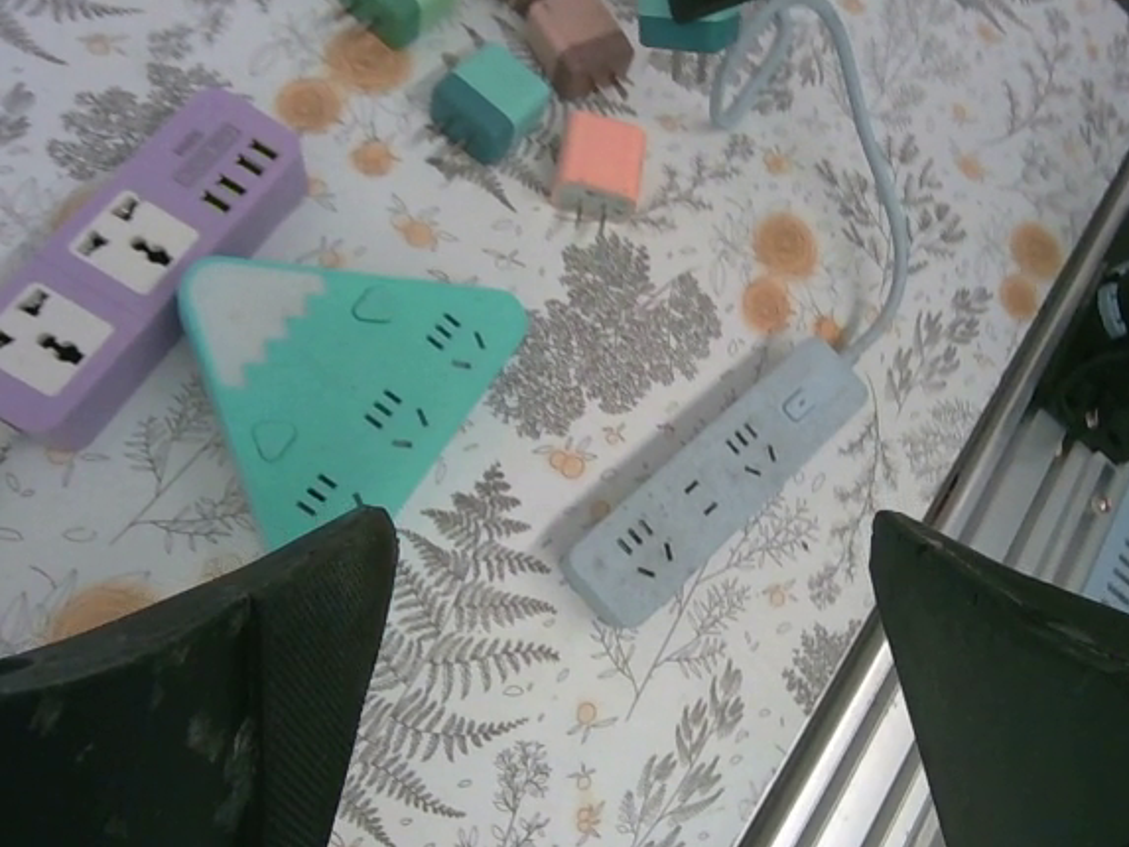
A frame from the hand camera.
Would you say the teal plug at [493, 99] or the purple power strip at [89, 322] is farther from the camera?
The teal plug
Check whether the teal plug at [493, 99] measures more than 0.08 meters from side to side. Write 1 for yes and 0 for no.
0
